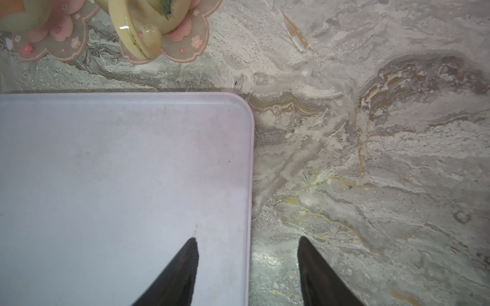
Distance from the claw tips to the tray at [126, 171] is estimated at 7.4 inches.
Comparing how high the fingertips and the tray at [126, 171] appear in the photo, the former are lower.
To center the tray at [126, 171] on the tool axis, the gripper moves 5.7 inches to the left and 1.2 inches down.
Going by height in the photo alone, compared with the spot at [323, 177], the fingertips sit lower.
